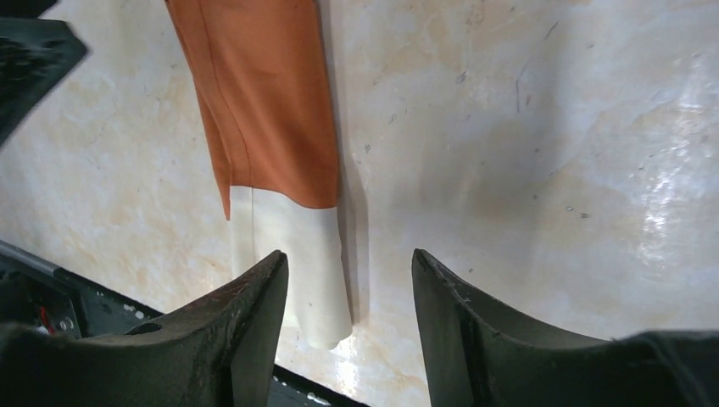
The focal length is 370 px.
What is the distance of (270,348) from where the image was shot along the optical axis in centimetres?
11.4

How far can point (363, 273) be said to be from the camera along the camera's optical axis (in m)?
0.192

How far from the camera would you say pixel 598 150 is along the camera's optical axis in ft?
0.417

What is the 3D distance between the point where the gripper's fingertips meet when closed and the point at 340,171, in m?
0.049

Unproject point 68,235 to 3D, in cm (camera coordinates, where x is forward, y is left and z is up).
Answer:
(34.6, 27.8, -2.8)

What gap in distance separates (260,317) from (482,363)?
0.061 m

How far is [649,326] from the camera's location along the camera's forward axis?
0.446ft

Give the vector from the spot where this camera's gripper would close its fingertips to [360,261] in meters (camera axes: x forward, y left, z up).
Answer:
(0.042, -0.004, -0.008)

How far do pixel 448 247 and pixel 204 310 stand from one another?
0.364ft

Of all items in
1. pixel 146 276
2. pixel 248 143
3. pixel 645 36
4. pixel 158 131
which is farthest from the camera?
pixel 146 276

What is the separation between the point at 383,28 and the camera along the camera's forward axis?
15.0cm

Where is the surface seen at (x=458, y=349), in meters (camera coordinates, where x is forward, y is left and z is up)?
(0.082, -0.022, -0.032)

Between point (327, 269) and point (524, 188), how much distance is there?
10.5cm

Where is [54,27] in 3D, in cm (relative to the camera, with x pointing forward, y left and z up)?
(12.1, 10.2, 5.9)

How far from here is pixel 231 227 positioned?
9.02 inches

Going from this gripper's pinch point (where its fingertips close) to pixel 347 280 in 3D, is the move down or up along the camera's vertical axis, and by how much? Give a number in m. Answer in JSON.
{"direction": "down", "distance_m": 0.020}

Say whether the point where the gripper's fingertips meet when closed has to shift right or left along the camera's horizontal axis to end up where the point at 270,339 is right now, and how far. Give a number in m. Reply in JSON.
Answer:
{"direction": "left", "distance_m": 0.024}

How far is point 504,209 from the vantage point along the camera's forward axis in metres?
0.148

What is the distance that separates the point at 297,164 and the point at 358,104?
0.131 ft

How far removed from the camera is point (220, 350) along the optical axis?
0.073 metres

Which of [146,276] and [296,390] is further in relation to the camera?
[146,276]

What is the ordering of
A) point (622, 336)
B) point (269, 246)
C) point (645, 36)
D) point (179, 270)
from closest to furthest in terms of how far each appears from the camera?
point (645, 36) → point (622, 336) → point (269, 246) → point (179, 270)

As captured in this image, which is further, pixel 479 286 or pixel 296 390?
pixel 296 390

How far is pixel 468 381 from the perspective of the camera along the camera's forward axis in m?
0.075

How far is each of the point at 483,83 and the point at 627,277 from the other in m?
0.090

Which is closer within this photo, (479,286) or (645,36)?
(645,36)

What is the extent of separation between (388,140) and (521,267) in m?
0.078
